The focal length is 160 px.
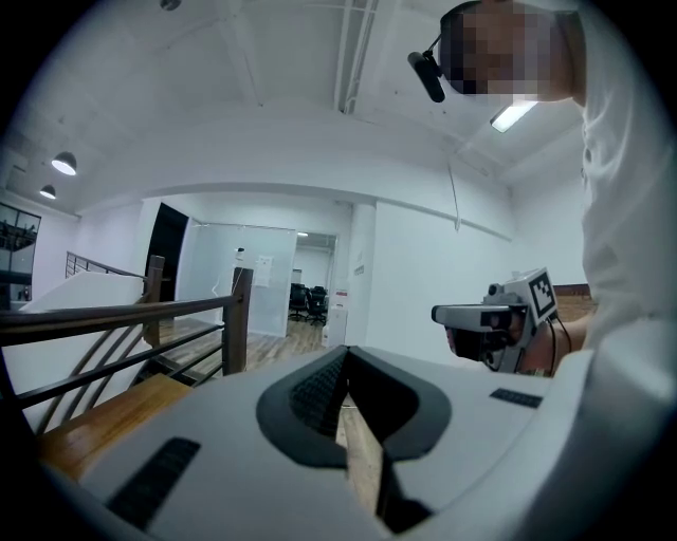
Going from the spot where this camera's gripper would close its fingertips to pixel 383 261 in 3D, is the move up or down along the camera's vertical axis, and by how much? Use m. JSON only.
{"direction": "up", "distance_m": 0.123}

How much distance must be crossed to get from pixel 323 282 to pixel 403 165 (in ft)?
13.987

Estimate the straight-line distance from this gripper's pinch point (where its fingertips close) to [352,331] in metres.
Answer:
2.133

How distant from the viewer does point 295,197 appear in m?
3.493

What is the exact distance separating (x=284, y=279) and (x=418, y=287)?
2688mm

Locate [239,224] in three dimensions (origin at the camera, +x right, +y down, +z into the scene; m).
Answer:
(-2.384, -1.028, 3.285)

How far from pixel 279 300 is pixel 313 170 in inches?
105.27

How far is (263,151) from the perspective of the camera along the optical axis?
1.469 m

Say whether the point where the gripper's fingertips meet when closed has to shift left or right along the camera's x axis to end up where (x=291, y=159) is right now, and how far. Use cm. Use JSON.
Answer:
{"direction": "left", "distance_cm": 55.6}

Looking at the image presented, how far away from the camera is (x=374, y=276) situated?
5.015 ft

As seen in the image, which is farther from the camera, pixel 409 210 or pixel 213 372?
pixel 409 210

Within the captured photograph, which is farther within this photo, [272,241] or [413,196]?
[272,241]

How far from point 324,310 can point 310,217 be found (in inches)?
114.41

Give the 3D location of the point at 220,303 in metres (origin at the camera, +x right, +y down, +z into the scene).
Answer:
(-0.935, 0.273, 1.044)

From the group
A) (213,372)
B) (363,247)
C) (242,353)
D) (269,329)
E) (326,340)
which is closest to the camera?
(213,372)

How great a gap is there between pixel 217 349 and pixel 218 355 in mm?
1409

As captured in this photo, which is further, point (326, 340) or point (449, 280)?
point (326, 340)

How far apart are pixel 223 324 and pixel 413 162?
2599 mm

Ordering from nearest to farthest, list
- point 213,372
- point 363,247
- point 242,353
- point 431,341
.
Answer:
point 213,372 < point 242,353 < point 431,341 < point 363,247

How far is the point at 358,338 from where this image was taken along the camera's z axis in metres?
1.751

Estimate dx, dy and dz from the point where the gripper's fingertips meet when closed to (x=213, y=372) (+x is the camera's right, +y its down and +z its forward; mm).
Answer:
(-1019, 765, 808)

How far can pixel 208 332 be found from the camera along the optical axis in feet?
2.970

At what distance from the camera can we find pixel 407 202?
5.157 ft

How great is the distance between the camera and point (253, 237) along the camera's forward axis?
3317 millimetres

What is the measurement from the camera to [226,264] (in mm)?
3170

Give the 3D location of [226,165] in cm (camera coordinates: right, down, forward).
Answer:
(-131.9, -118.7, 140.8)

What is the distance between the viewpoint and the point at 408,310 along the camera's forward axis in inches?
60.73
